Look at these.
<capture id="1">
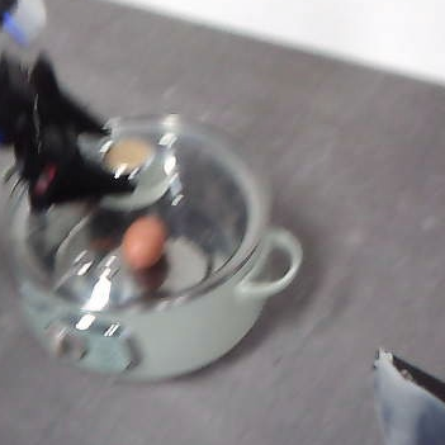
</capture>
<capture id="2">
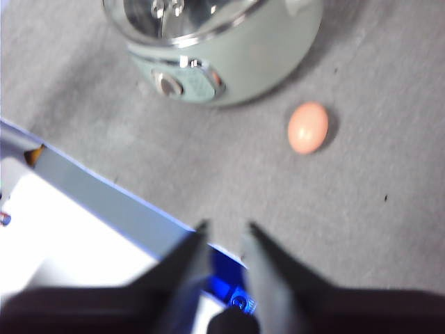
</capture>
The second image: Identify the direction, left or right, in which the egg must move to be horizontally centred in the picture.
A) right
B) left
B
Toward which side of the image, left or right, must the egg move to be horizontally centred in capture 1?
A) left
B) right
B
